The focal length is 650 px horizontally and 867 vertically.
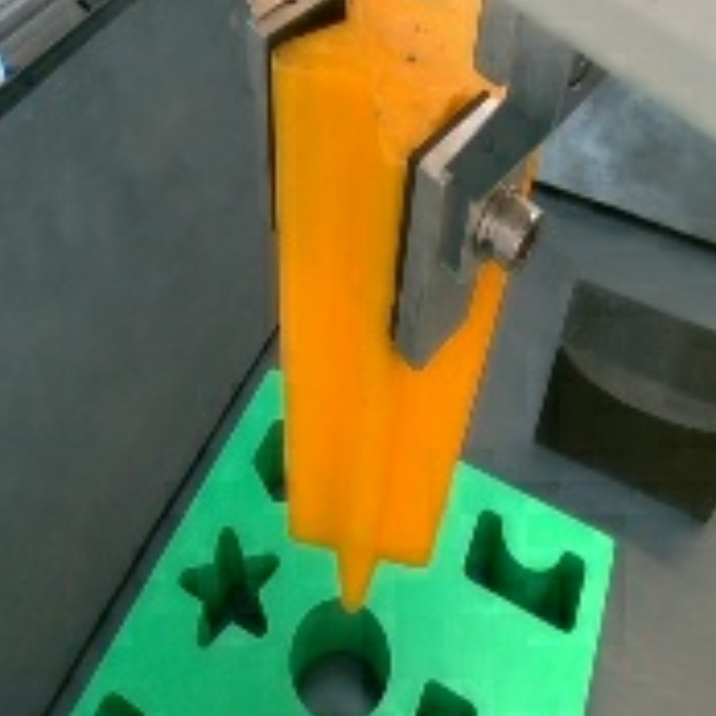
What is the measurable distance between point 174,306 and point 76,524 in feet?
0.439

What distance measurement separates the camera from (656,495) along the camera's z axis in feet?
1.476

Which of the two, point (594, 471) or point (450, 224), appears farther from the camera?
point (594, 471)

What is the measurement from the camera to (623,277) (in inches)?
22.45

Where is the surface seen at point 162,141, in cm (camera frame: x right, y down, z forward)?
(-14.4, -11.9, 46.9)

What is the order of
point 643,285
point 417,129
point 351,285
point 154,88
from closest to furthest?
point 417,129 < point 351,285 < point 154,88 < point 643,285

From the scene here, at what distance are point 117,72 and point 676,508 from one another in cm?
45.0

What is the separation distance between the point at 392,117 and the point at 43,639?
0.342 m

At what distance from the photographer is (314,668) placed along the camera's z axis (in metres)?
0.370

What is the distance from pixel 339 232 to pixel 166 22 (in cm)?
41.1

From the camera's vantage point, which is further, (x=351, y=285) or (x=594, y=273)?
(x=594, y=273)

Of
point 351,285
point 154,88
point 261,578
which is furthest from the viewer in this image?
point 154,88

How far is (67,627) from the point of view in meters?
0.370

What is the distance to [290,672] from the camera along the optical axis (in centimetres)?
33.6

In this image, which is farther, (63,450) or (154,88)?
(154,88)

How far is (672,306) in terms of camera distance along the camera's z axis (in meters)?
0.553

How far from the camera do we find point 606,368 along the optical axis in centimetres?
50.5

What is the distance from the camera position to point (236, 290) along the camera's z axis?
496 millimetres

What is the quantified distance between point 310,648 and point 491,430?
190 millimetres

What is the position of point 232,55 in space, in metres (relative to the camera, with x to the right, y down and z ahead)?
(-0.103, -0.186, 0.527)

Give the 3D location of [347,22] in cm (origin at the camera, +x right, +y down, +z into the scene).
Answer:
(-0.2, -5.3, 13.7)

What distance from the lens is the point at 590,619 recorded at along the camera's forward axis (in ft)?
1.144

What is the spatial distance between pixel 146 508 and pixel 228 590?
7.3cm
